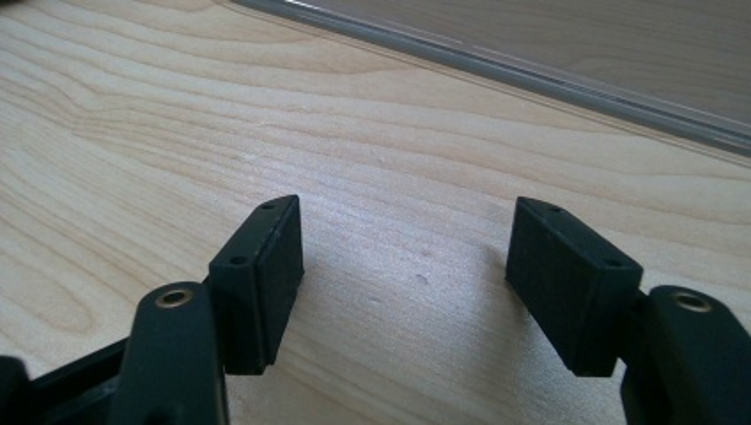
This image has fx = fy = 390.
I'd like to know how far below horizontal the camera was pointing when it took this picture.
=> approx. 61 degrees
